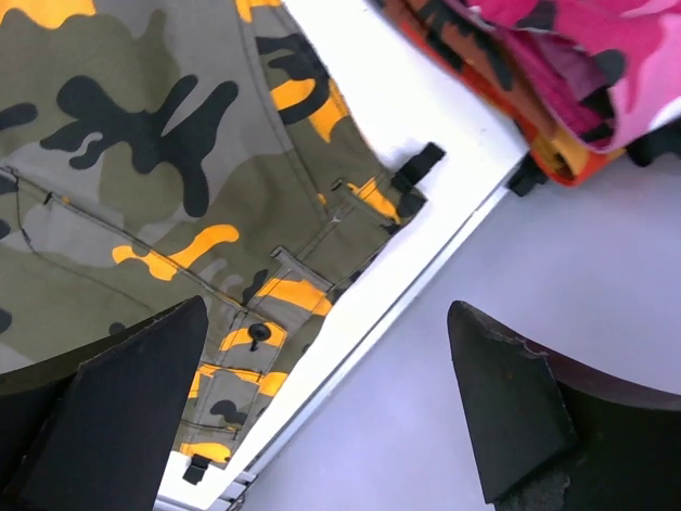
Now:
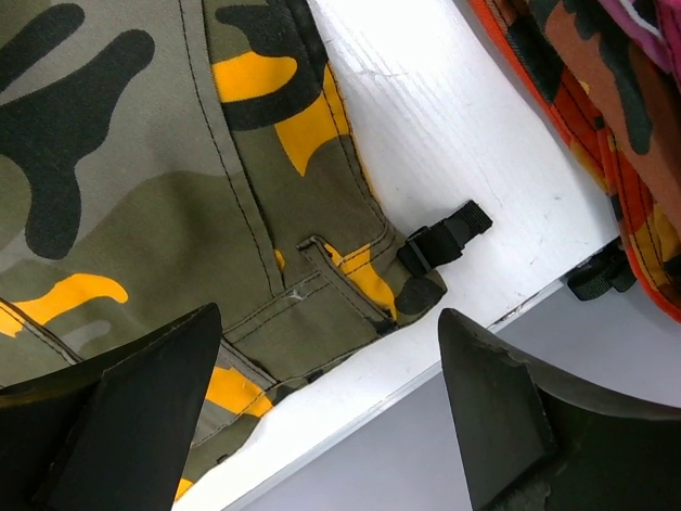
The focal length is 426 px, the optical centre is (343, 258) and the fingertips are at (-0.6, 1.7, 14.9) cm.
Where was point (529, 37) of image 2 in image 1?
[436, 41]
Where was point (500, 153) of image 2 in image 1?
[440, 109]
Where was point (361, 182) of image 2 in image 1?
[361, 143]
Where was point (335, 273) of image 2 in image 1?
[357, 200]
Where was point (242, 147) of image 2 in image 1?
[292, 133]
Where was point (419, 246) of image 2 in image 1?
[403, 174]
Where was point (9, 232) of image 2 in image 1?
[175, 205]
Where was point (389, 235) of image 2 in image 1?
[385, 171]
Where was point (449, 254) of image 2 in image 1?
[422, 174]
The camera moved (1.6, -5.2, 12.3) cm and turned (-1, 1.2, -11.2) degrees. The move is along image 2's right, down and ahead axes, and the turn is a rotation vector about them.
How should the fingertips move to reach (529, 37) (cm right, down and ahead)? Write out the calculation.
Match in image 1: (436, 41)
Lens distortion: small
With the camera's turn undone = (436, 41) rotated by (1, -1.2, 11.2) degrees = (469, 54)
Shift in x = 469 − 529 = -60 px
Pixels from centre = 469 − 343 = 126 px
Depth = (focal length × move right − pixels from centre × move ahead) / shift = (426 × 1.6 − 126 × 12.3) / (-60) = (681.6 − 1549.8) / (-60) = -868.2 / (-60) = 14.5 cm
Right of the camera = (x − centre x) × depth / focal length = (529 − 343) × 14.5 / 426 = 6.3 cm
Down from the camera = (y − centre y) × depth / focal length = (37 − 258) × 14.5 / 426 = -7.5 cm
From the fingertips = (right, down, depth) − fingertips = (6.3, -7.5, 14.5) − (-0.6, 1.7, 14.9) = (6.9, -9.2, -0.4) cm
Between the fingers? no
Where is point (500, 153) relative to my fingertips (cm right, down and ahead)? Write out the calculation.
Match in image 1: (440, 109)
Lens distortion: small
With the camera's turn undone = (440, 109) rotated by (1, -1.2, 11.2) degrees = (459, 122)
Shift in x = 459 − 500 = -41 px
Pixels from centre = 459 − 343 = 116 px
Depth = (focal length × move right − pixels from centre × move ahead) / shift = (426 × 1.6 − 116 × 12.3) / (-41) = (681.6 − 1426.8) / (-41) = -745.2 / (-41) = 18.2 cm
Right of the camera = (x − centre x) × depth / focal length = (500 − 343) × 18.2 / 426 = 6.7 cm
Down from the camera = (y − centre y) × depth / focal length = (153 − 258) × 18.2 / 426 = -4.5 cm
From the fingertips = (right, down, depth) − fingertips = (6.7, -4.5, 18.2) − (-0.6, 1.7, 14.9) = (7.3, -6.2, 3.3) cm
Between the fingers? no
